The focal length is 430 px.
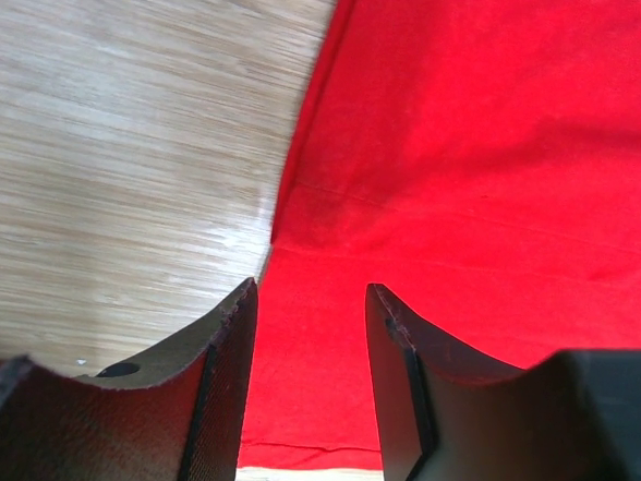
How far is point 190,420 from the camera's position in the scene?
0.073 metres

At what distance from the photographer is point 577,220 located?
0.628 feet

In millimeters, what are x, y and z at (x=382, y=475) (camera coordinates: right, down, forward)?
(40, 153, 277)

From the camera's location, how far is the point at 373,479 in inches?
10.96

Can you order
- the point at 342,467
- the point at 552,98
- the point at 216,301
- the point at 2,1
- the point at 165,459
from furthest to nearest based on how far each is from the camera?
the point at 342,467 → the point at 216,301 → the point at 552,98 → the point at 2,1 → the point at 165,459

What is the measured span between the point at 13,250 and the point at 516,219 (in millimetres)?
209

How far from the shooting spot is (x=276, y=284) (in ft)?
0.625

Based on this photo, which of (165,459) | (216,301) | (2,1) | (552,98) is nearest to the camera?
(165,459)

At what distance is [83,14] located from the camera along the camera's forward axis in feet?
0.430

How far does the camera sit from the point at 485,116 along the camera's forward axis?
0.532ft

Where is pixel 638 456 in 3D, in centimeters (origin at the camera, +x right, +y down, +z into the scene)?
(2.3, 1.6, 3.1)

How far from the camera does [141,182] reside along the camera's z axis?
0.525 feet

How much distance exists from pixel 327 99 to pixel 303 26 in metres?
0.025

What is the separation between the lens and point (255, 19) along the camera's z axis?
0.137m

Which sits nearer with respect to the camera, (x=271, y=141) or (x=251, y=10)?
(x=251, y=10)

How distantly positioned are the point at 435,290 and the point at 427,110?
86mm

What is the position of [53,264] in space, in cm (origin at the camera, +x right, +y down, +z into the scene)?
(-10.8, 1.0, 17.3)

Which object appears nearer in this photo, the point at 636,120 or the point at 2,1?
the point at 2,1

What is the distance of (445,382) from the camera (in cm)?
6.4

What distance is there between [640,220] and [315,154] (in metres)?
0.156

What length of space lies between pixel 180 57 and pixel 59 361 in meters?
0.151

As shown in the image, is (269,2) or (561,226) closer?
(269,2)

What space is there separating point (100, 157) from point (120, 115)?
0.018 metres
